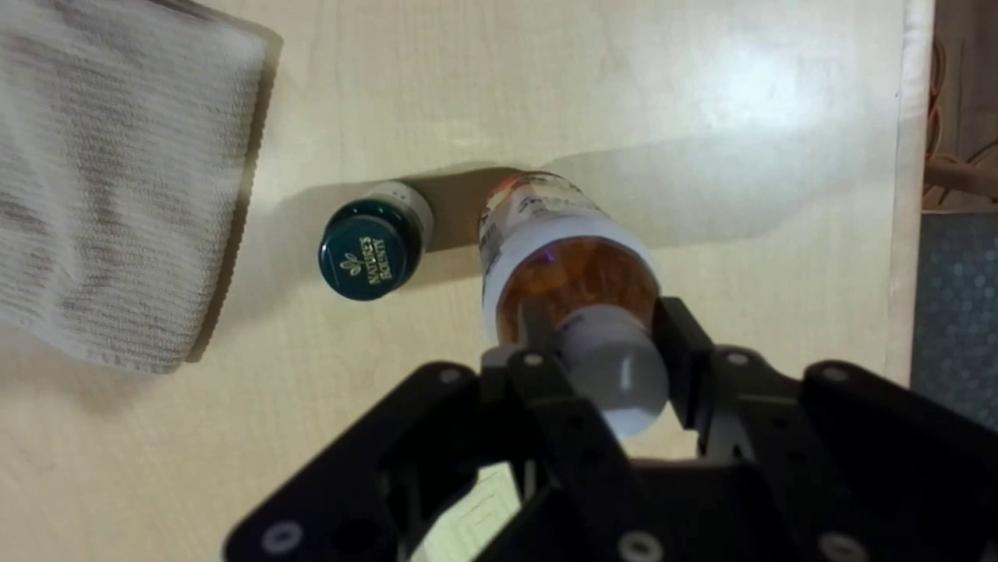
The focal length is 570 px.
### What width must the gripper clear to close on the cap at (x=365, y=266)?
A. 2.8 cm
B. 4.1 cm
B.

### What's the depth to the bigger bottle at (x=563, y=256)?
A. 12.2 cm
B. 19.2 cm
B.

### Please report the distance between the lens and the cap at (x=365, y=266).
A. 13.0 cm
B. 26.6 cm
B.

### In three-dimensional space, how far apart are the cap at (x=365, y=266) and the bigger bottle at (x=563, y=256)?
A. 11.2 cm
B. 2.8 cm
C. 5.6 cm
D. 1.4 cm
A.

